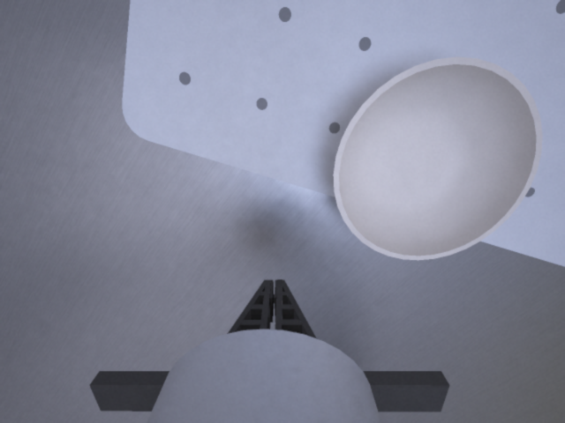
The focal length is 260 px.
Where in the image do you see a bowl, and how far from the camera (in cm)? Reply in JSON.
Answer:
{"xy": [438, 158], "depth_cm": 16.5}

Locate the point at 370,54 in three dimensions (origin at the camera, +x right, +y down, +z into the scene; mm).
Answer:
(51, -91, 148)

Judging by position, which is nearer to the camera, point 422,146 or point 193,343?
point 422,146

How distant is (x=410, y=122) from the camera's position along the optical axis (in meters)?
0.158

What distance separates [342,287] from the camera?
8.12 inches

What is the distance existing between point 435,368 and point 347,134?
0.783 ft

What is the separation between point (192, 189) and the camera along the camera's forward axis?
178mm

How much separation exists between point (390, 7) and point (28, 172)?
24.9cm

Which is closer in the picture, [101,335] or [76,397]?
[101,335]

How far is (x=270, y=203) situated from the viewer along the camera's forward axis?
0.181 m

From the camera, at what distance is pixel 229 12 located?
0.142m

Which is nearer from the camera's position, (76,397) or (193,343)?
(193,343)

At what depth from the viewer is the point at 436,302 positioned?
0.692ft

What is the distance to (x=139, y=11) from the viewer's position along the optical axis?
142mm

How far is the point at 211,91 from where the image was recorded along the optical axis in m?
0.156

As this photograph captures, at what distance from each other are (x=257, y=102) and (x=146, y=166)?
0.282ft

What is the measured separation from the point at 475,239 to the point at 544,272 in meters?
0.106

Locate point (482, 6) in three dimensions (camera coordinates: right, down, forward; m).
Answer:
(0.109, -0.112, 0.140)
